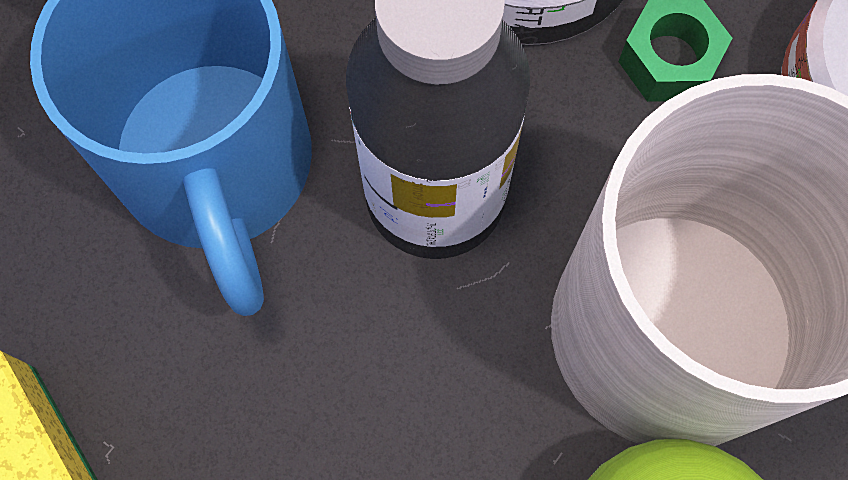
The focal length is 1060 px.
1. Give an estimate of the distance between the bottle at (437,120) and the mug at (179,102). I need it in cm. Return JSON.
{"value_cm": 14.5}
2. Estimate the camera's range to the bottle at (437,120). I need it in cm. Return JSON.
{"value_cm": 26.4}
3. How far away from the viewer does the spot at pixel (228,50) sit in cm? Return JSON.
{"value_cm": 36.6}
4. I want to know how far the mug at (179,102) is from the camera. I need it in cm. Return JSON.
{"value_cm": 37.6}
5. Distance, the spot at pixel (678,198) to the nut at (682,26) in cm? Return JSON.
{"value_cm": 7.4}
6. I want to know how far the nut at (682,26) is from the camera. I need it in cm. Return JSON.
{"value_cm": 37.9}
